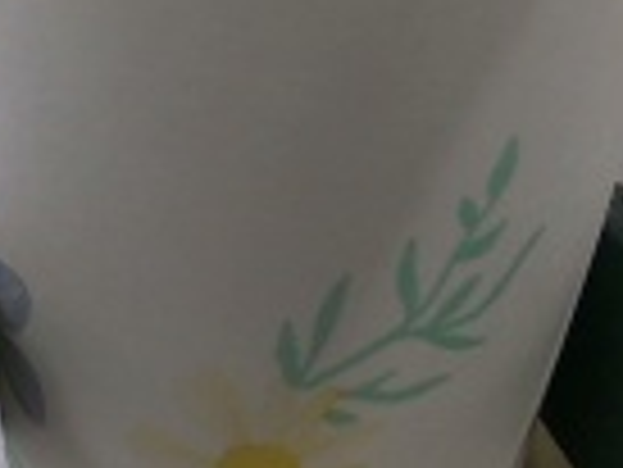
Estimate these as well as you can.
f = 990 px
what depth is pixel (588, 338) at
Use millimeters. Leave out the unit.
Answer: 92
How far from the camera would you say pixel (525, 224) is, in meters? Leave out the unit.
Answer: 0.071
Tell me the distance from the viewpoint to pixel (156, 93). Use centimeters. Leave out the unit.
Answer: 6.0
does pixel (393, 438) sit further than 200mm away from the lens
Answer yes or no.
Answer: No
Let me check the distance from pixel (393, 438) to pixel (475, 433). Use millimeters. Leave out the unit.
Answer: 8
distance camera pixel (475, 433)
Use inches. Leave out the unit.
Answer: 3.2
